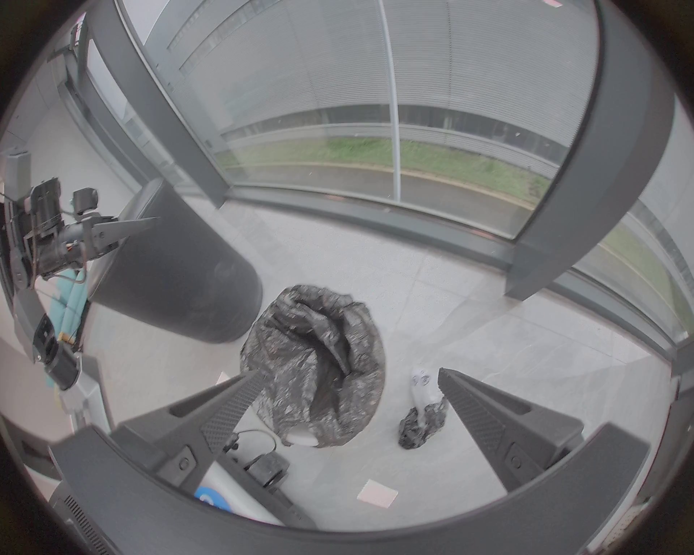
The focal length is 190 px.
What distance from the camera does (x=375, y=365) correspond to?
0.231m

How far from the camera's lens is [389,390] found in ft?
1.342

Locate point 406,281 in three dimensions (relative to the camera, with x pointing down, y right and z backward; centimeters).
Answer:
(1.3, 17.4, -53.3)

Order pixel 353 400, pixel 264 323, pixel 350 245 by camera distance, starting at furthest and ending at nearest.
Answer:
1. pixel 350 245
2. pixel 264 323
3. pixel 353 400

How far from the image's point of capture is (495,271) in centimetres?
48.2

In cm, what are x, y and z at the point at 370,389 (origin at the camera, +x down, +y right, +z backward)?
(14.3, 3.0, -21.5)

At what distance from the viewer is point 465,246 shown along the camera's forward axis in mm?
491

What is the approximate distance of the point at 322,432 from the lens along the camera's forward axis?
0.194 m

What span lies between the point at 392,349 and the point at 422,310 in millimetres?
135

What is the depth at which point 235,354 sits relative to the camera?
52.1 centimetres

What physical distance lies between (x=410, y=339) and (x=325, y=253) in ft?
1.269

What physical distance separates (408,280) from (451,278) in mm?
128

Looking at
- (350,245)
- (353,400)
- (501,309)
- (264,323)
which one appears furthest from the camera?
(350,245)

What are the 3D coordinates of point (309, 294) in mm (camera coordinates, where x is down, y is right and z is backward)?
(28, -60, -291)

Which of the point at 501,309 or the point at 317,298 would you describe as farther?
the point at 501,309

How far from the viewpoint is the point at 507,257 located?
0.445m

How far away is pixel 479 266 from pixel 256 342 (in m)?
0.616

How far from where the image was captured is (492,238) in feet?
1.585

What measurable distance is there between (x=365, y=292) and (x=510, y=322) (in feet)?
1.414

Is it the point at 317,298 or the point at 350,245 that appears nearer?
the point at 317,298

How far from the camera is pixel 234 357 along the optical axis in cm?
51.7

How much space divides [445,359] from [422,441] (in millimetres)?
202

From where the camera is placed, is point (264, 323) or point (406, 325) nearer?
point (264, 323)
